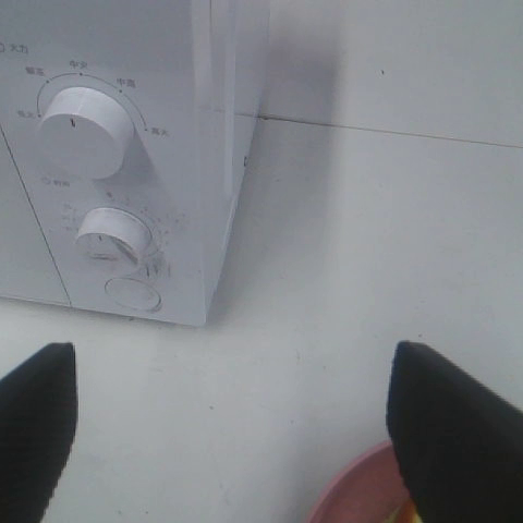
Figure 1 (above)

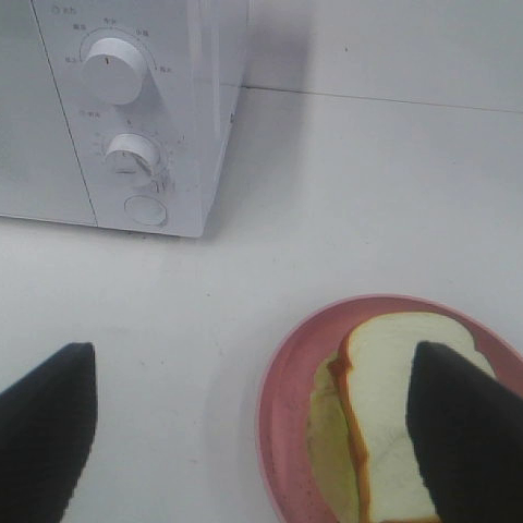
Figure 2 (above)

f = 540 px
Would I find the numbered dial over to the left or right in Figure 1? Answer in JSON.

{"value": "left"}

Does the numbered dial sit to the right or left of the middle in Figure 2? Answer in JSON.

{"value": "left"}

